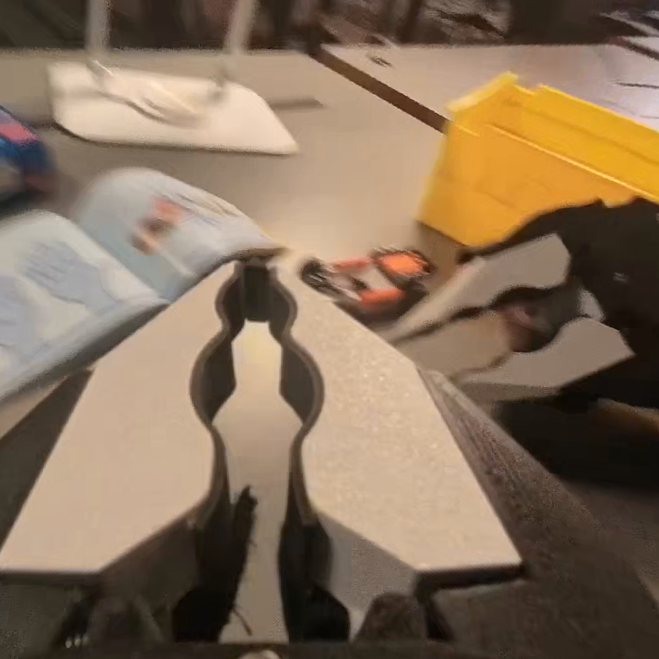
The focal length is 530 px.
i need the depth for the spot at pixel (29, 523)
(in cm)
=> 6.5 cm
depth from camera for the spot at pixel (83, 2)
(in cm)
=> 284.6 cm
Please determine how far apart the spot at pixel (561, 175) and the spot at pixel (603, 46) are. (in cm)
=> 135.8 cm
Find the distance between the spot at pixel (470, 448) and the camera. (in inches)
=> 3.3 in
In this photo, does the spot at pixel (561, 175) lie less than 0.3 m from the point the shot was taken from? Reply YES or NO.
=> NO
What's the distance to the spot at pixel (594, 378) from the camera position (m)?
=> 0.267 m
